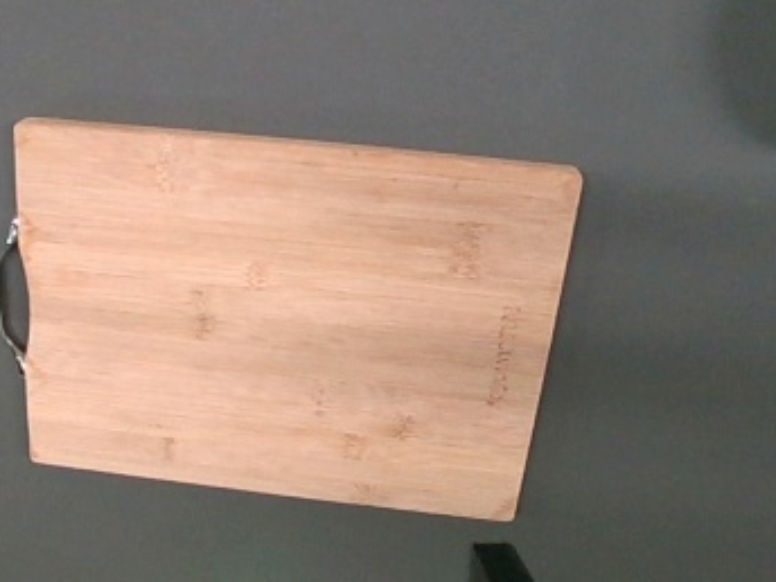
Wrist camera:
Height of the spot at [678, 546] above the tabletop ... 0 millimeters
